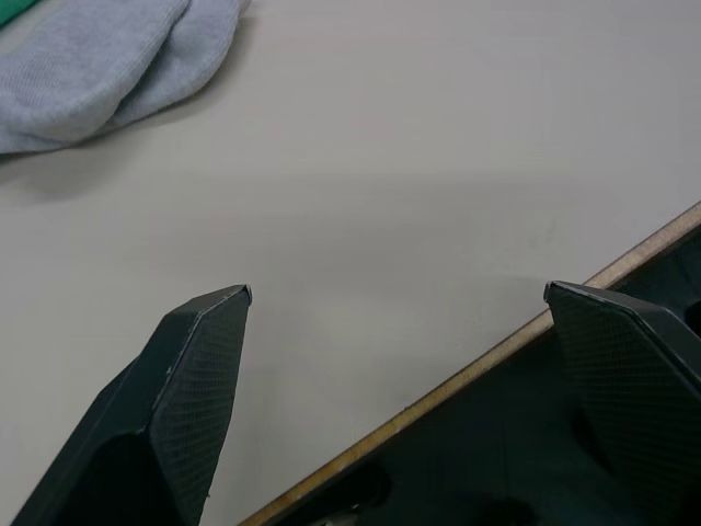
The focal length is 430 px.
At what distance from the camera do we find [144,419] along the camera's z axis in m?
0.056

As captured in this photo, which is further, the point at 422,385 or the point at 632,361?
the point at 422,385

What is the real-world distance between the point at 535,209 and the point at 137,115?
161 mm

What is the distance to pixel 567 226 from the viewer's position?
115 mm

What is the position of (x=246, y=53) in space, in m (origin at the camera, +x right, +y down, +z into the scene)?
(-0.046, -0.092, 0.188)

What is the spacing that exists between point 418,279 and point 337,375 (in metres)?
0.034

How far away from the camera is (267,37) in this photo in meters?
0.192

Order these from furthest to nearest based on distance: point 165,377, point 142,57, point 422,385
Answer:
point 142,57 → point 422,385 → point 165,377

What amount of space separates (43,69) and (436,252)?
18.8 centimetres

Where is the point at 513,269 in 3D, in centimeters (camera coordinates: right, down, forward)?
(4.3, 0.2, 11.4)

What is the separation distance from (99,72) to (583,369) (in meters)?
0.203

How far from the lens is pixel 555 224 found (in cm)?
11.6

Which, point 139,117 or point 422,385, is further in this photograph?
point 139,117

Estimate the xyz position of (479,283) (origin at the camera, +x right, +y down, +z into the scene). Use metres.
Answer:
(0.034, 0.006, 0.114)

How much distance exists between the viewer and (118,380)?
0.203 ft

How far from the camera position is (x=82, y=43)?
0.188 meters

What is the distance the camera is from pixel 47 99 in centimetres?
17.7

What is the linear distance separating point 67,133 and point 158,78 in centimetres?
4.3

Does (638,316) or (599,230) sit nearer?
(638,316)

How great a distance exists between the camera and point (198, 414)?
0.069 meters

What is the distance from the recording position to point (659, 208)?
11.1 cm

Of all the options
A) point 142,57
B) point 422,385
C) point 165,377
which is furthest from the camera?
point 142,57

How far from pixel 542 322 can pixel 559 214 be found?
31 mm
